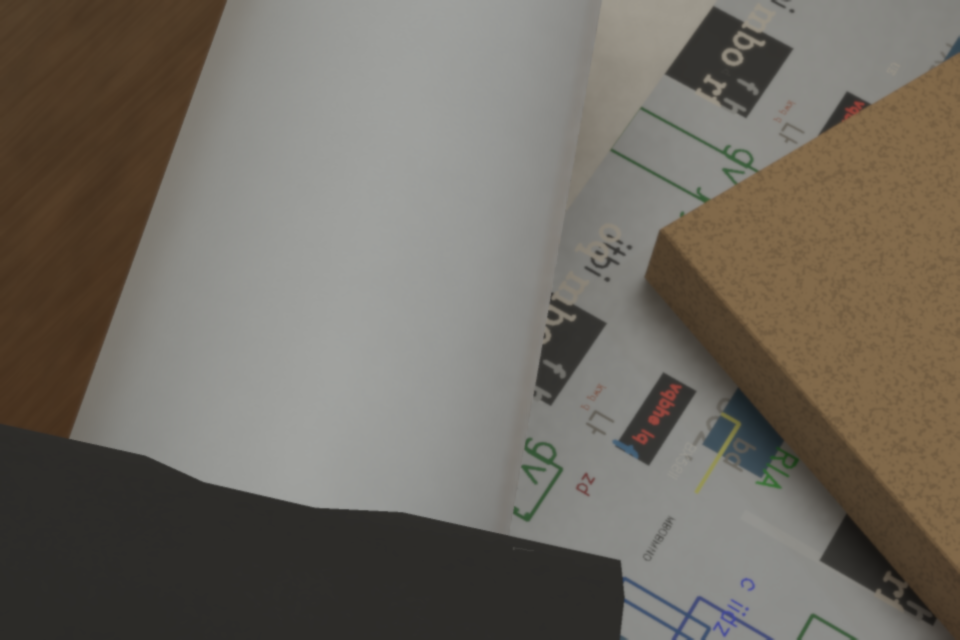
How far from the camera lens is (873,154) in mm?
878

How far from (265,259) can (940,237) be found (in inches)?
22.74

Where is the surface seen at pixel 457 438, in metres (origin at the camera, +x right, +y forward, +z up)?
(-0.003, 0.314, -0.016)

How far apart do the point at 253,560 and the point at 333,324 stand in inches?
1.92

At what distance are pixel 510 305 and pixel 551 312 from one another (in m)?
0.53

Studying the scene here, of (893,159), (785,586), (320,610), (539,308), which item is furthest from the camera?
(893,159)

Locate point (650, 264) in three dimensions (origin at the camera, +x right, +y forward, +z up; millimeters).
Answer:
(64, 870, 21)

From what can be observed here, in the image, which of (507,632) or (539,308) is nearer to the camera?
(507,632)

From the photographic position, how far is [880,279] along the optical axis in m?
0.85

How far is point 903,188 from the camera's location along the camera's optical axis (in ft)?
2.86

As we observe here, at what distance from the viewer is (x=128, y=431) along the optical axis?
0.30 m

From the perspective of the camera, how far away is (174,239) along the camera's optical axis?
334 mm

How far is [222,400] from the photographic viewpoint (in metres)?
0.30

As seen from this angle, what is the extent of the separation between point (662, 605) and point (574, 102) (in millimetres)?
448

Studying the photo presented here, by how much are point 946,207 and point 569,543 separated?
0.632ft

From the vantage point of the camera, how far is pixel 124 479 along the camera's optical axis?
284 millimetres

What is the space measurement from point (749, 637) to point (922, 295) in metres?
0.14

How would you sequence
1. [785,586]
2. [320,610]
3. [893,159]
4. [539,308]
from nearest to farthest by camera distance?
[320,610] < [539,308] < [785,586] < [893,159]

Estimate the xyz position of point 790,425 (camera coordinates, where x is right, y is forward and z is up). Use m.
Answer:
(0.112, 0.841, -0.038)

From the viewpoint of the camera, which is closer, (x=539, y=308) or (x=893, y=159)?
(x=539, y=308)

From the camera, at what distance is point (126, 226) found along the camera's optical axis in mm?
1265

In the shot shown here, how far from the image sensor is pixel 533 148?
36.2 centimetres
